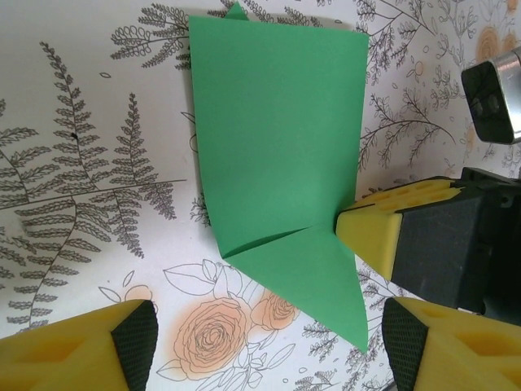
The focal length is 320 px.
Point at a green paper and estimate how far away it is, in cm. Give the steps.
Location: (306, 266)
Endpoints: (295, 304), (338, 240)
Span in pixels = √((338 - 295)² + (304 - 240)²) = 77 px
Real span ≈ 4.4 cm
Distance from the camera = focal length × real span / span in pixels = 320 × 4.4 / 77 = 18.3 cm
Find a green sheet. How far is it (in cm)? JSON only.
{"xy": [279, 87], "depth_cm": 14.4}
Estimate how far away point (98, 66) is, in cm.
10.6
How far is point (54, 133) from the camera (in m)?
0.102
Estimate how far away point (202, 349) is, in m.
0.148
